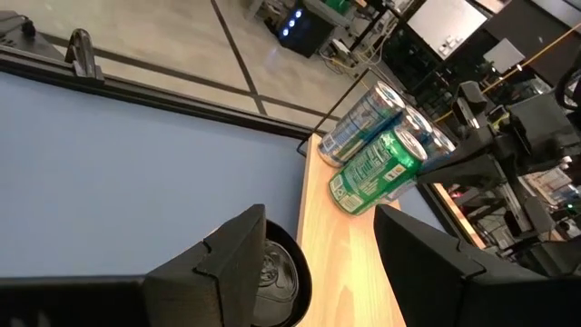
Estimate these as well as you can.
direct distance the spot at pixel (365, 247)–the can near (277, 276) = 265 mm
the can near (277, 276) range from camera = 134 mm
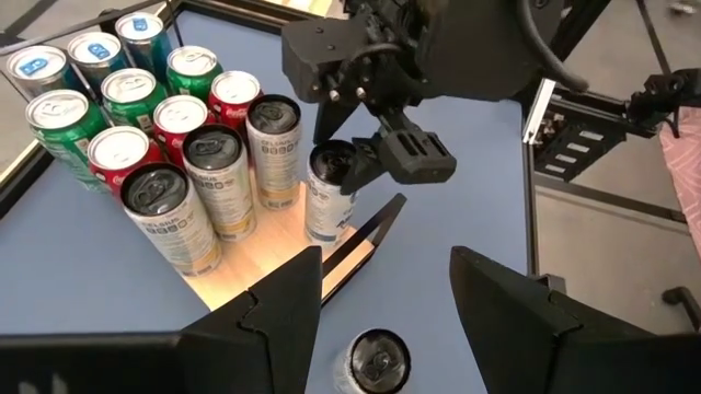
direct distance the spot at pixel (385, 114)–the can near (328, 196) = 110 mm
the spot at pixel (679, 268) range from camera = 1463 mm
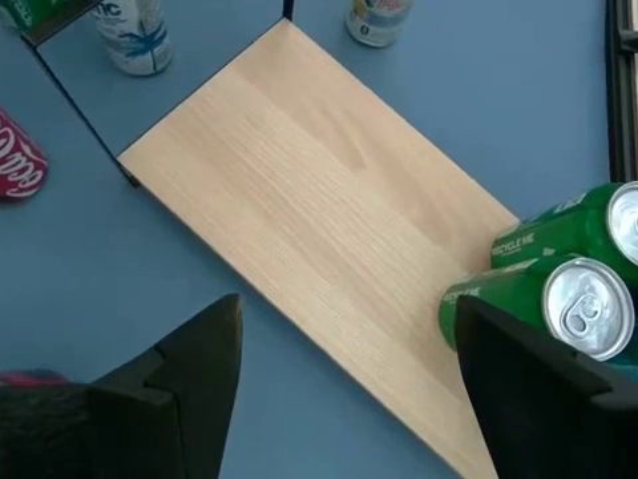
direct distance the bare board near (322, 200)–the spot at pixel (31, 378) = 240 mm
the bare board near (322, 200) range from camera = 345 mm
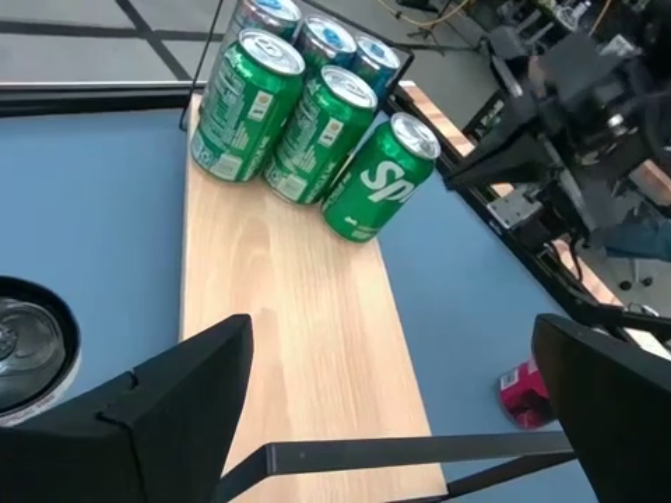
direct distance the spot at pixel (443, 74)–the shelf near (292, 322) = 3098 mm
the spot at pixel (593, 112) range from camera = 287 mm
